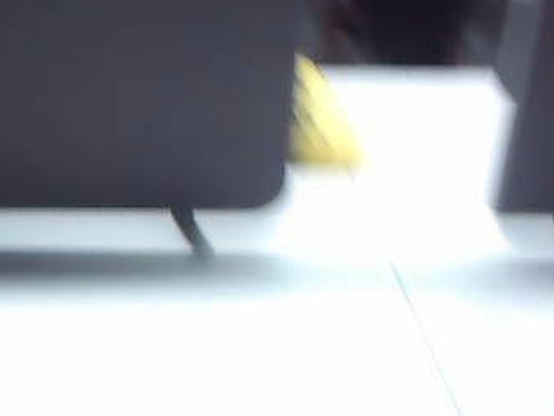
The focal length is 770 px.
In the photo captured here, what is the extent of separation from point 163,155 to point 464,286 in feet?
1.00

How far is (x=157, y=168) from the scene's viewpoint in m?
0.74

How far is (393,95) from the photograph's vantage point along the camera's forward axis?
4.269 feet

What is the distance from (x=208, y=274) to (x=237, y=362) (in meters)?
0.14

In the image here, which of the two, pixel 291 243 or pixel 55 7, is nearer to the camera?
pixel 55 7

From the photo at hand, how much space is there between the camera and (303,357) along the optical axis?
0.60m

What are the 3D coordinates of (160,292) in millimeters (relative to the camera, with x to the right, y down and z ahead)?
(-103, 75, 683)

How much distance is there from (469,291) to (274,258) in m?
0.18

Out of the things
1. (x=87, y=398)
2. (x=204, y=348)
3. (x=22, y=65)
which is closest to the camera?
(x=87, y=398)

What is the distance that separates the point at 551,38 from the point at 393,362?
0.34 metres

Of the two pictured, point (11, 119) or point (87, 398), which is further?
point (11, 119)

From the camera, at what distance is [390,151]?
105.0 centimetres

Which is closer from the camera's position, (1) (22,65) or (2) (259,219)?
(1) (22,65)

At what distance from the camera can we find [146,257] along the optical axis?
2.434 feet

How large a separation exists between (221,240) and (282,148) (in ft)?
0.39

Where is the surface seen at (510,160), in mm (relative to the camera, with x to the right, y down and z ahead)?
(231, -48, 785)

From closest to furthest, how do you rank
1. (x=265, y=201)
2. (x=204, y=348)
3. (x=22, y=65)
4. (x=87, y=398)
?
(x=87, y=398) < (x=204, y=348) < (x=22, y=65) < (x=265, y=201)

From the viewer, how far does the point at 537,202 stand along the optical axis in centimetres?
80.7

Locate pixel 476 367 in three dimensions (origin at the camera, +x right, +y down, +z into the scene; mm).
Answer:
(152, 122, 611)

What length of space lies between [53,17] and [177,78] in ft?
0.40

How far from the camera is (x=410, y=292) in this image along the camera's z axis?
0.71 metres

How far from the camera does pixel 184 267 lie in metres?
0.73

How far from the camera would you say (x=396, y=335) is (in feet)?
2.12
